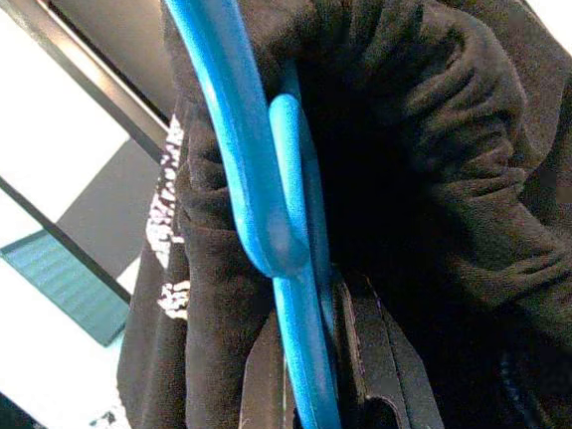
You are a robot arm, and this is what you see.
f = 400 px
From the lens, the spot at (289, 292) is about 6.0 cm away.
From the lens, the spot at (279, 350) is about 7.2 cm away.
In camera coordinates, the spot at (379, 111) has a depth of 9.9 cm.
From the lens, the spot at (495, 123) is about 9.7 cm away.
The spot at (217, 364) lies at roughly 9.7 cm from the camera.
